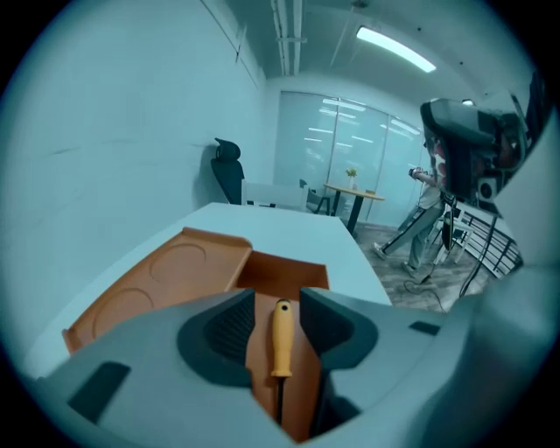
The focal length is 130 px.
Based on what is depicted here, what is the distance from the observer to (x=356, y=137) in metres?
2.034

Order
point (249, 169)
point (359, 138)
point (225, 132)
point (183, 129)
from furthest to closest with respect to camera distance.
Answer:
point (359, 138) → point (249, 169) → point (225, 132) → point (183, 129)

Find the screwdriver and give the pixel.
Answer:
(280, 335)

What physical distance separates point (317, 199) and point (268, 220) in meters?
1.295

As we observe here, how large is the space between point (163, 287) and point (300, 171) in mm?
2616

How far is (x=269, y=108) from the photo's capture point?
192.6 centimetres

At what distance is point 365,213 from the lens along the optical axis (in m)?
2.497

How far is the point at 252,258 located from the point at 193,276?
0.304 ft

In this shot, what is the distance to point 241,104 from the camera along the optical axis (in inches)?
45.08

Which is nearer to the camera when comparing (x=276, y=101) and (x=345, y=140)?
(x=276, y=101)

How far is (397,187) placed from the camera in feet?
7.420

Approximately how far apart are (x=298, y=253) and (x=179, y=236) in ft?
0.842

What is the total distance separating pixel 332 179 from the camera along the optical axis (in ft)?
7.989

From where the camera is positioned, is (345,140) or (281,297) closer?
(281,297)

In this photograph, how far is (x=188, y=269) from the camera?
151 millimetres

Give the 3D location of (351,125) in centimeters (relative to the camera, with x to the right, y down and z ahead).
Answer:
(140.1, -186.6, 194.7)

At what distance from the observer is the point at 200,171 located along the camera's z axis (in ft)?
2.705

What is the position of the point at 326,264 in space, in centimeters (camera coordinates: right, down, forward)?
(11.2, 9.2, 28.0)
